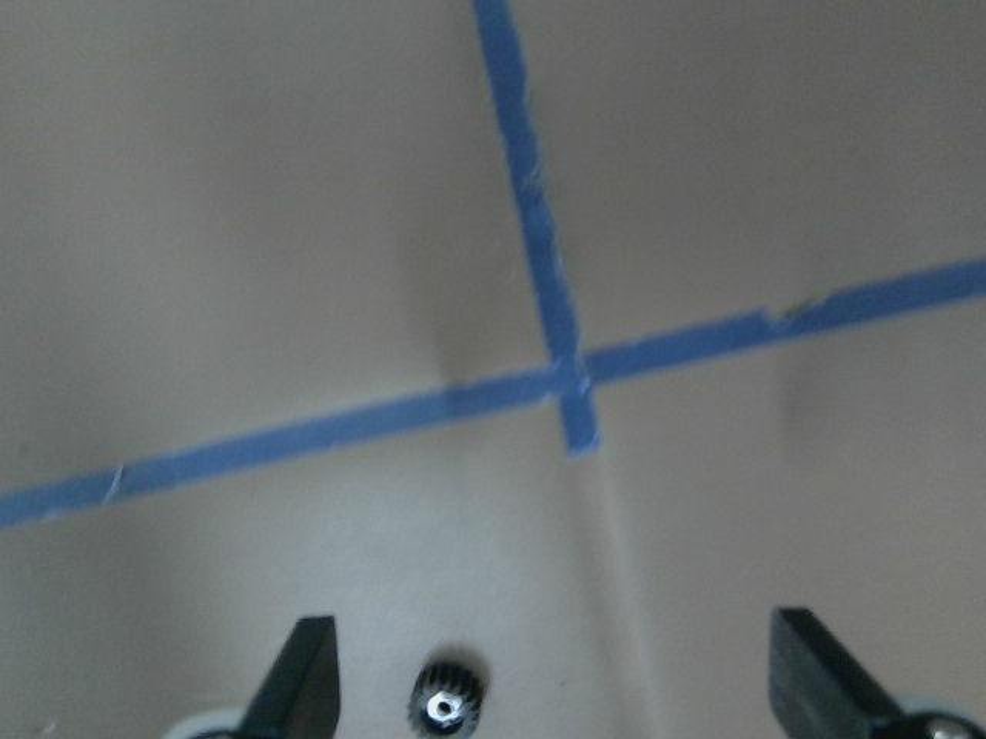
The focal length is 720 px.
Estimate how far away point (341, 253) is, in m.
0.20
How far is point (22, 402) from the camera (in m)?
0.21
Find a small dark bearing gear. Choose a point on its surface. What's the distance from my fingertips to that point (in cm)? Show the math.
Where the fingertips would meet: at (548, 627), depth ≈ 16.0 cm
Small dark bearing gear: at (447, 699), depth ≈ 21.5 cm
Forward = object depth − fingertip depth = 21.5 − 16.0 = 5.5 cm
Right of the fingertips ≈ -2.6 cm
Down from the fingertips ≈ 4.2 cm
Distance = √(forward² + right² + down²) = √(5.5² + (-2.6)² + 4.2²) = 7.4 cm
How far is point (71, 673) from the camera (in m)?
0.23
